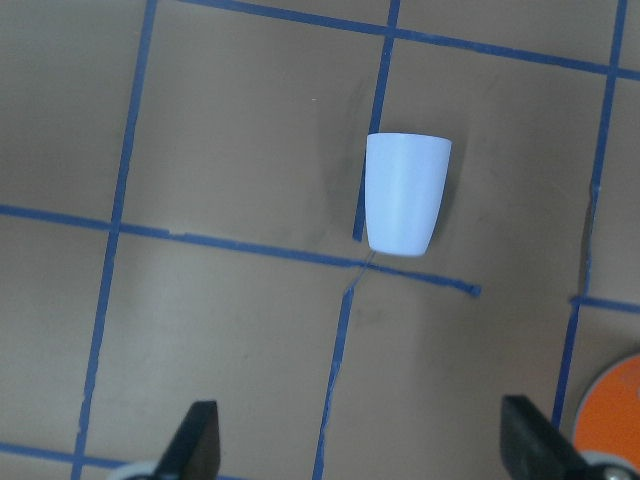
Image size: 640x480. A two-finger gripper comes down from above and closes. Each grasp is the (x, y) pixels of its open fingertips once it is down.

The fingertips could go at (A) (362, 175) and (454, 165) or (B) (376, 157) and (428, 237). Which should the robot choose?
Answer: A

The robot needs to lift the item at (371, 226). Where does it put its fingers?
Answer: [[354, 192], [449, 202]]

